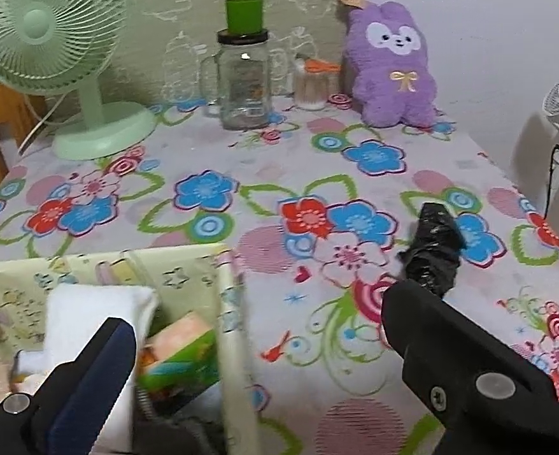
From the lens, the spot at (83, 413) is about 8 cm away.
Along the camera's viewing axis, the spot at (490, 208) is 41 cm out.
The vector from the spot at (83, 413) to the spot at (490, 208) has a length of 45 cm.
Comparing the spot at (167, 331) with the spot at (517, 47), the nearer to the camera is the spot at (167, 331).
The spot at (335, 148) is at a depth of 51 cm.
